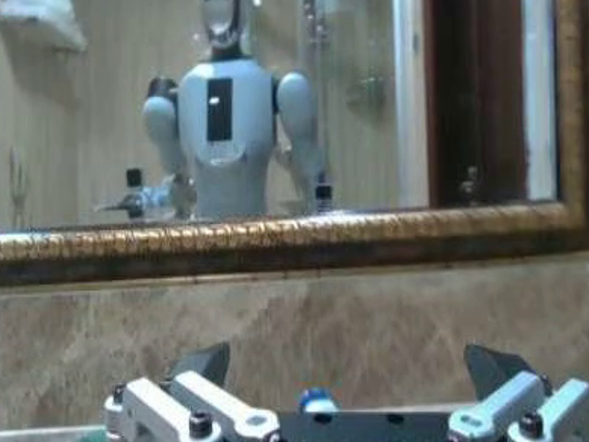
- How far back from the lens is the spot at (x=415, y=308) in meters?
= 0.585
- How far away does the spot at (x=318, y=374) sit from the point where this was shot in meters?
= 0.591
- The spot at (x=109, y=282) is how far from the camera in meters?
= 0.603
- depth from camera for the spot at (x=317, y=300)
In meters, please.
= 0.590
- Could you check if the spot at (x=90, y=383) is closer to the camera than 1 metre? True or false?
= True.
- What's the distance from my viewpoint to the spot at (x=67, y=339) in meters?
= 0.607
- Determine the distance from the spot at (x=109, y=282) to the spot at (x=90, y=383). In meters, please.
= 0.093
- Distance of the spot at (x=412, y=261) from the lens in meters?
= 0.584
